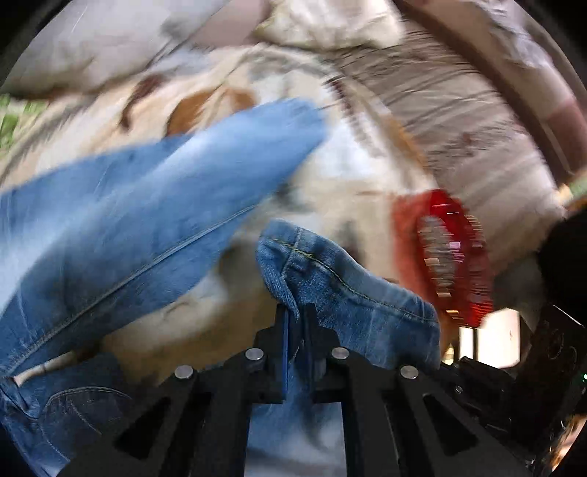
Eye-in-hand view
Checking: how far is the leaf-print blanket located at x=360, y=161 from my camera right now (metres)? Number only.
0.279

Order the point at x=170, y=347 and the point at x=322, y=398 by distance to the camera: which is closest?
point at x=322, y=398

Is the point at x=324, y=377 further back in the scene than the point at x=295, y=433? (Y/N)
N.

What's the length of the vector from the point at x=295, y=433 to the point at x=170, y=347 (metres)? Number only.
0.096

Depth to the point at x=330, y=420, please. In metres, please. Number only.
0.113

how far is the leaf-print blanket located at x=360, y=161 from the point at x=322, y=398 in real life
In metres, please. Number only.
0.287

Which is closer to the camera if you compare the point at x=416, y=230 and the point at x=282, y=250?
point at x=282, y=250

What's the spatial distance between the point at x=282, y=250 and the point at x=416, y=230 (metres)? Number only.
0.216

